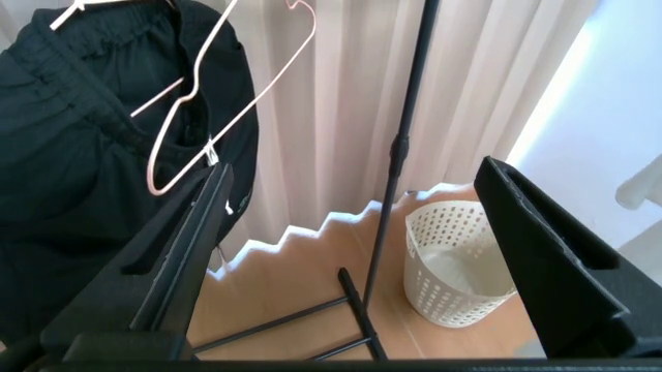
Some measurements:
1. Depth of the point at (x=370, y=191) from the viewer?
Somewhere near 4.6 ft.
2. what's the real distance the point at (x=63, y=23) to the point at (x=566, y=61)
My estimate is 4.8 ft.
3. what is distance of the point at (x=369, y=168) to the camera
Somewhere near 4.3 ft.
